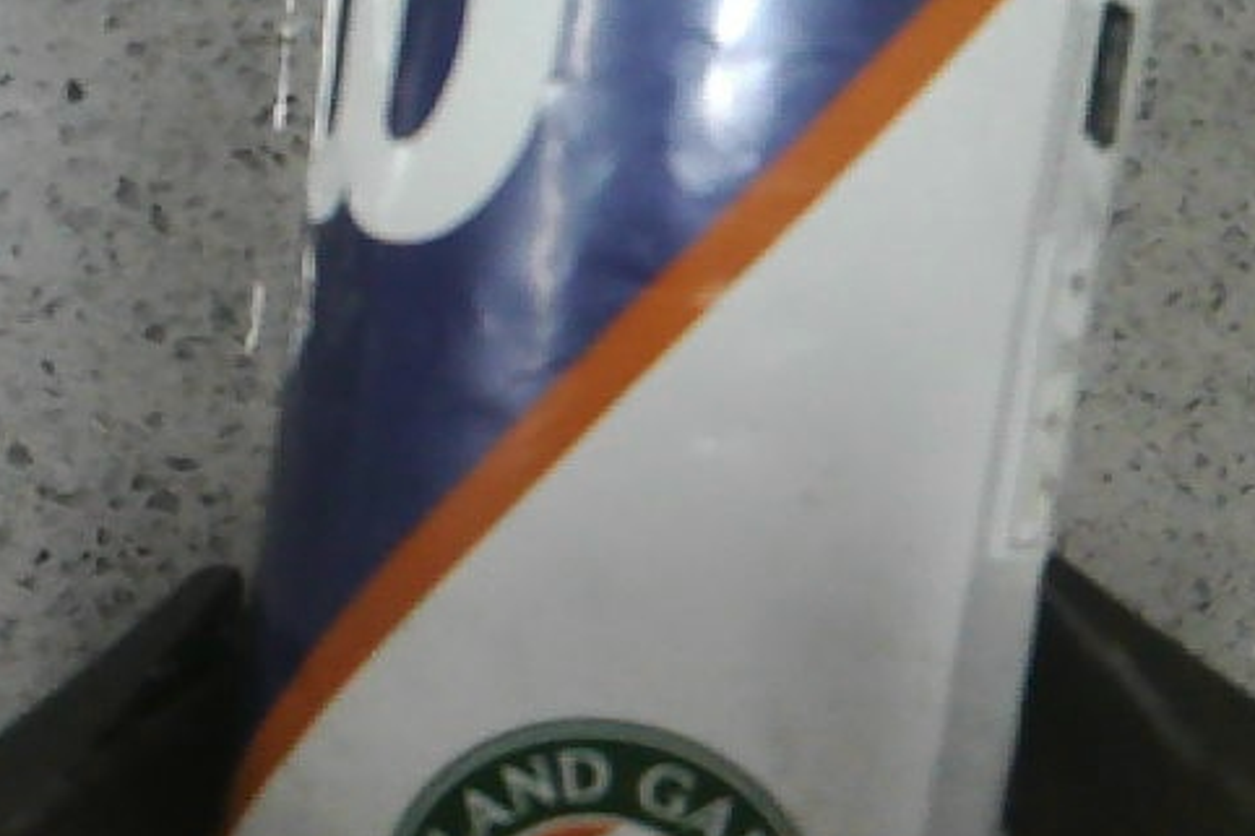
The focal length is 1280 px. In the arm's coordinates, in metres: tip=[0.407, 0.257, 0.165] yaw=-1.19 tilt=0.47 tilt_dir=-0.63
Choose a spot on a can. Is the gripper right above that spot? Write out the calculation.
Can: at (740, 14)
Spot straight below the gripper: (623, 650)
Offset right in the image: about -0.008 m (as if seen from straight overhead; perspective puts the point's pixel right of the landing spot)
Offset up in the image: about 0.053 m
Image right, in the arm's axes = (cos(yaw), sin(yaw)) = (cos(-1.19), sin(-1.19)) = (0.372, -0.928)
Image up, in the arm's axes = (-sin(yaw), cos(yaw)) = (0.928, 0.372)
Move = offset right * image right + offset up * image up = -0.008 * (0.372, -0.928) + 0.053 * (0.928, 0.372) = (0.046, 0.027) m
New position = tip + move = (0.407, 0.257) + (0.046, 0.027) = (0.453, 0.284) m
Length of the move = sqrt(0.046^2 + 0.027^2) = 0.053 m
Lined up (within 0.02 m)? 0.053 >= 0.02, so no
